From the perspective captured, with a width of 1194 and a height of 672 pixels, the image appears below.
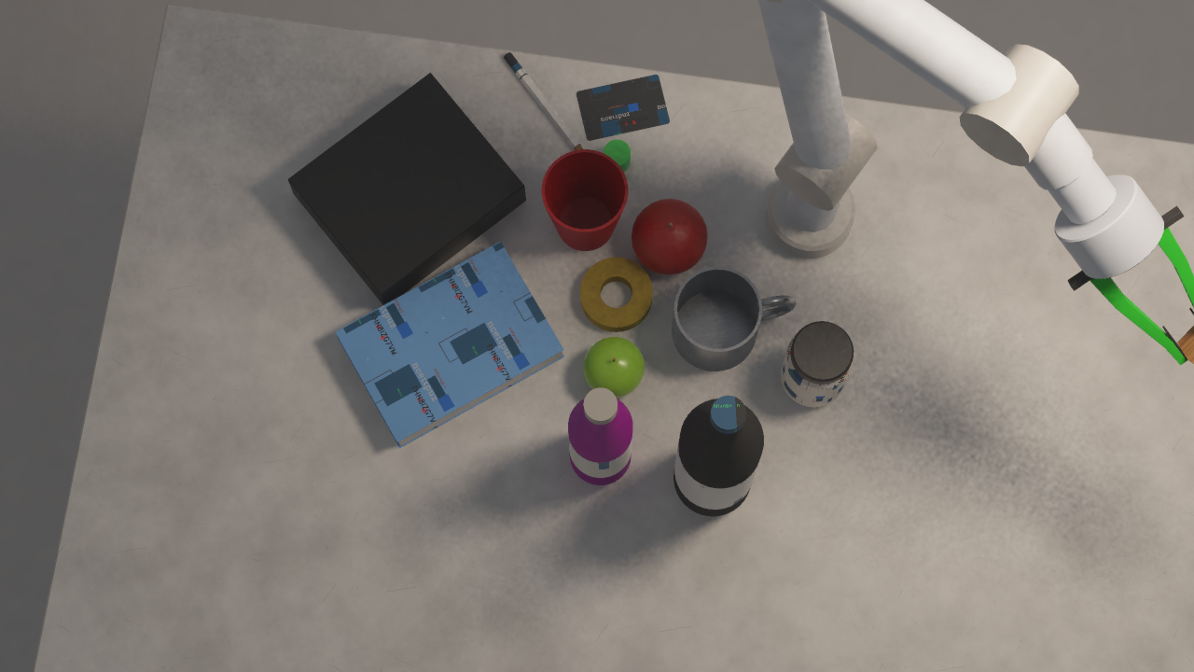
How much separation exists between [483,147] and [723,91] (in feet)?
0.842

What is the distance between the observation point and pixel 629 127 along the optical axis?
2451 millimetres

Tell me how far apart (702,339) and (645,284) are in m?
0.079

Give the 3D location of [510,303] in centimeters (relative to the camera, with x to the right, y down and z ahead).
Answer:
(-8.4, -3.1, 237.7)

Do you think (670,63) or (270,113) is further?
(670,63)

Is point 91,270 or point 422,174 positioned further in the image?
point 91,270

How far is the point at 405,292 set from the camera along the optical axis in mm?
2409

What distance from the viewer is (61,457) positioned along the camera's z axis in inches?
122.62

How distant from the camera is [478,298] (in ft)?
7.803

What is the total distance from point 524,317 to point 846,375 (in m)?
0.320

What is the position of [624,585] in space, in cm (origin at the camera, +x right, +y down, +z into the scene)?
(2.6, 24.0, 234.0)

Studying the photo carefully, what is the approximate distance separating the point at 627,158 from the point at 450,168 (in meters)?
0.177

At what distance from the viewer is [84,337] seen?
10.344ft

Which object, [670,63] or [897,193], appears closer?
[897,193]

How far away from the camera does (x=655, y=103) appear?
2.458m

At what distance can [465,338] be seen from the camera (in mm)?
2369

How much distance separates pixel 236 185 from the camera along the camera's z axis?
243.8cm
